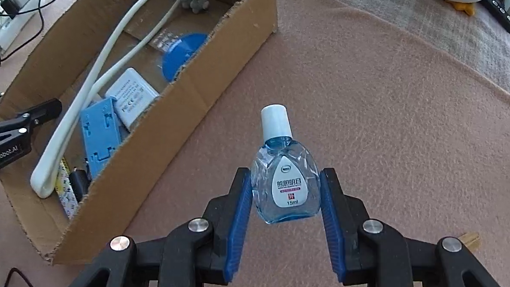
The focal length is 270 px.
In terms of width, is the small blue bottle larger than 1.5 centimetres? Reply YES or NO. YES.
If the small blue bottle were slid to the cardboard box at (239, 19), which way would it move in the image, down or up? up
